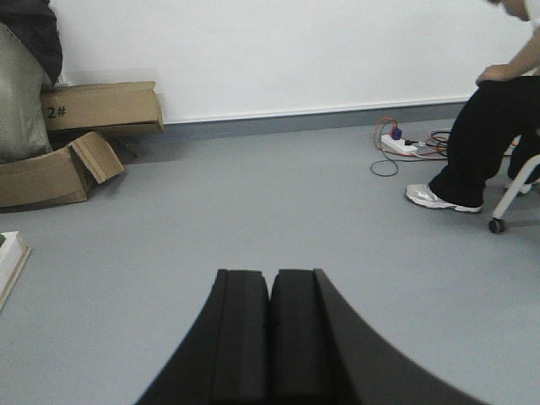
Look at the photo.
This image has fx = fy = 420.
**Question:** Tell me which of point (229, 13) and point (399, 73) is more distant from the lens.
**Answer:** Point (399, 73).

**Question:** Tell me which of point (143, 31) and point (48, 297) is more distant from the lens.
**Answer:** Point (143, 31).

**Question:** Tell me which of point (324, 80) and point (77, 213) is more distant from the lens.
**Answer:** Point (324, 80).

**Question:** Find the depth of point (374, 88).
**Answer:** About 2.38 m.

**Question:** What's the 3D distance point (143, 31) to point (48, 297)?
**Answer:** About 1.30 m.

